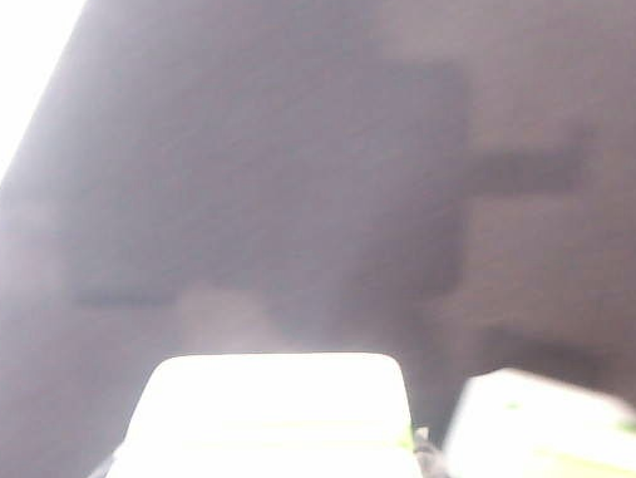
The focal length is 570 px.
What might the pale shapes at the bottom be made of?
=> Possibly plastic, but too overexposed to tell
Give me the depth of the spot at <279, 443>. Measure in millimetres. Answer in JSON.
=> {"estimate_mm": 84}
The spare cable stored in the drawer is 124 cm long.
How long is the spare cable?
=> 124 cm
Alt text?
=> Two bright white shapes at the bottom edge in front of a hazy, dark grey-brown background.
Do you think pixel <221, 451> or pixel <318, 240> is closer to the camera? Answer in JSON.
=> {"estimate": "pixel <221, 451>"}
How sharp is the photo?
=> Very blurry
